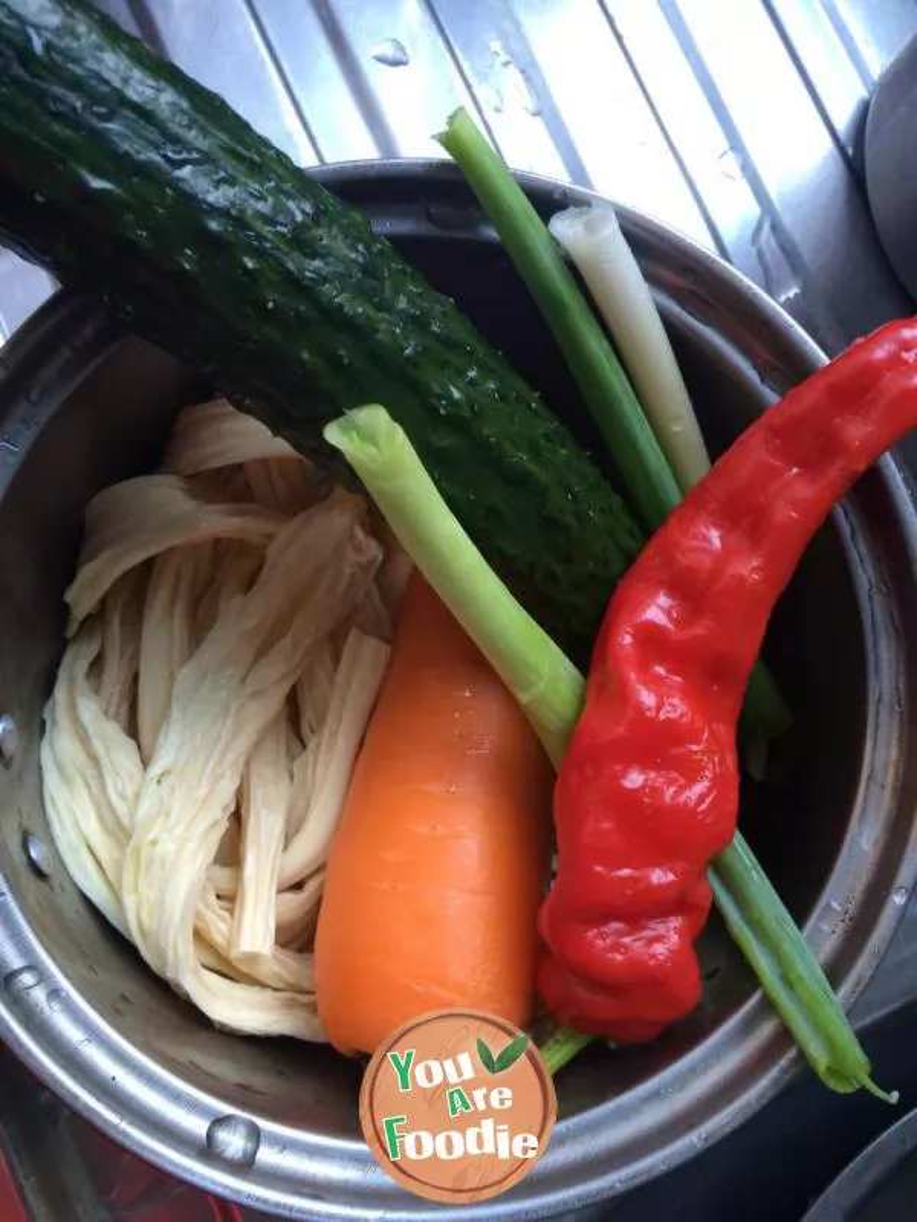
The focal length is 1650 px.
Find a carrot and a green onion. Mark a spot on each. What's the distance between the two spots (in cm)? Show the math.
Carrot: at (434, 843), depth: about 35.3 cm
Green onion: at (557, 724), depth: about 34.2 cm
Difference across the image: about 3.7 cm
Depth difference = 35.3 - 34.2 = 1.1 cm
Distance = sqrt(difference across the image^2 + depth difference^2) = sqrt(3.7^2 + 1.1^2) = 3.9 cm
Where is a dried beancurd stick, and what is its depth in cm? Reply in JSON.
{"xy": [216, 712], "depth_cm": 37.3}
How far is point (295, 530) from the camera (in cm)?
38.8
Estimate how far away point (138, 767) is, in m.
0.37
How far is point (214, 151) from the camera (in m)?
0.31
